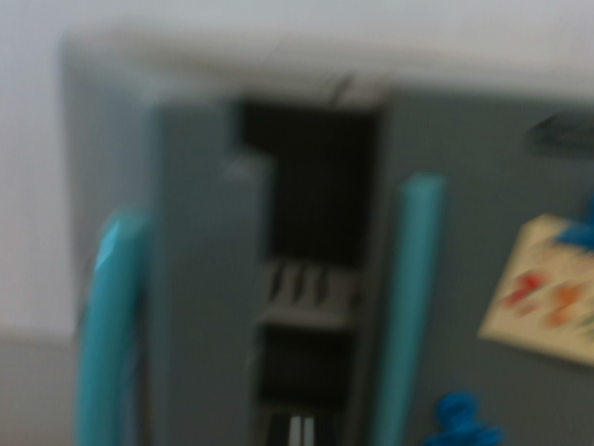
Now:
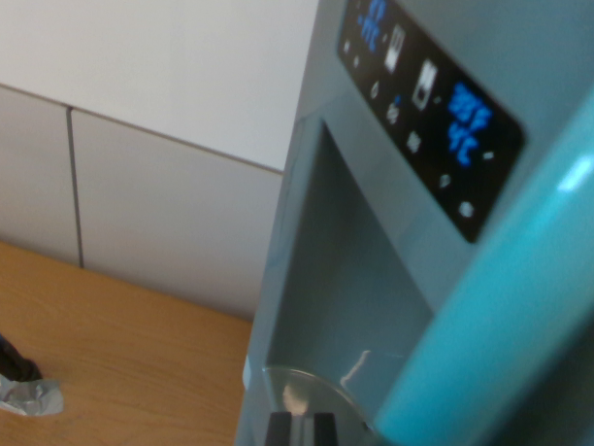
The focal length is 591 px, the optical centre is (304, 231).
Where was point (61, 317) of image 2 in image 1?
out of view
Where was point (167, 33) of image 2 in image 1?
out of view
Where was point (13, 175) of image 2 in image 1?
out of view
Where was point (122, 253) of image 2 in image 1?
out of view
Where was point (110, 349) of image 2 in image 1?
out of view
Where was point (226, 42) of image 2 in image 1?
[43, 277]
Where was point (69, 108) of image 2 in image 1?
out of view
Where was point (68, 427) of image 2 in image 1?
out of view
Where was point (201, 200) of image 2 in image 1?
[46, 404]
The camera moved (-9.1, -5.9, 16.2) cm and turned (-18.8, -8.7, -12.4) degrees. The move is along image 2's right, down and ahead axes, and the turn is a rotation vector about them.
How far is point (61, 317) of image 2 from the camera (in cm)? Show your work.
Match in image 1: out of view, so can't triangulate
Estimated depth ≈ 56.2 cm
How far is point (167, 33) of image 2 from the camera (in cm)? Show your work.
Match in image 1: out of view, so can't triangulate
Estimated depth ≈ 43.0 cm
